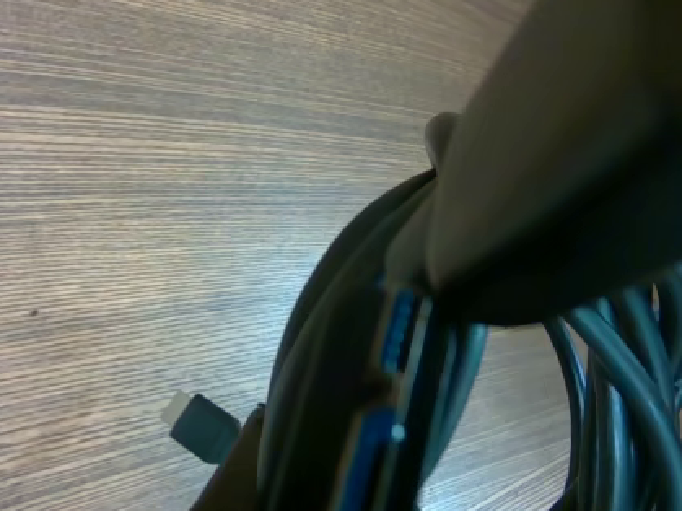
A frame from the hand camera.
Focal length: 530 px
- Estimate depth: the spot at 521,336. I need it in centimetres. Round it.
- 45cm from the camera.
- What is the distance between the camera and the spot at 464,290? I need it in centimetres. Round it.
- About 6cm.
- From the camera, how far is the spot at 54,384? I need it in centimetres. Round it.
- 22cm or so.
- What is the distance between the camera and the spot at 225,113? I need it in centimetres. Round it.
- About 28cm from the camera.
